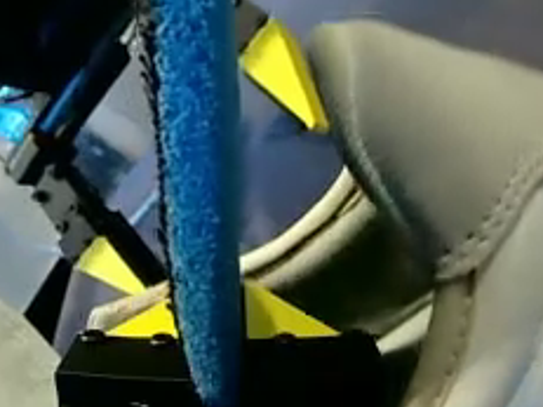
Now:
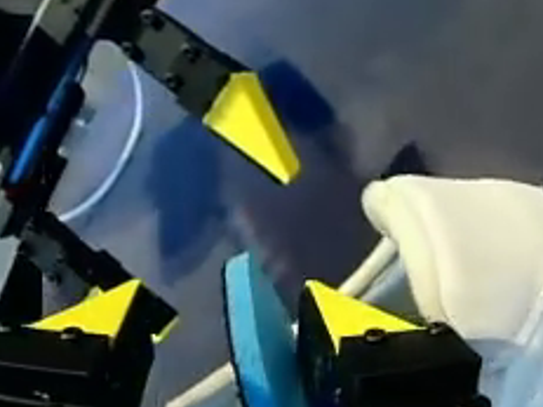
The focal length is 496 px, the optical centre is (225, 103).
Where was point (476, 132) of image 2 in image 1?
hidden
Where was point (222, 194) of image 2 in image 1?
[241, 213]
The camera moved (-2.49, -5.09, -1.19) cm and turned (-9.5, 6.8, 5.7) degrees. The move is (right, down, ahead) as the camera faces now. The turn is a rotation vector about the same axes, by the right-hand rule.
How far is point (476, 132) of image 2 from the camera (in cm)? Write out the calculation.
Same point in image 1: hidden, so can't triangulate
Depth by eye ≈ 21.9 cm
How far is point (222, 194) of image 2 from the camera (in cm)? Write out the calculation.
Same point in image 1: (241, 213)
Lens distortion: small
With the camera's turn undone = (241, 213) rotated by (9.5, -6.8, -5.7) degrees = (189, 130)
Disparity in y = 130 - 194 = -64 px
Pixels from centre = 130 - 103 = 27 px
Depth = (focal length · move down - pixels from centre · move ahead) / disparity = (496 · (-5.09) - 27 · (-1.19)) / (-64) = (-2524.64 - (-32.13)) / (-64) = -2492.51 / (-64) = 38.9 cm
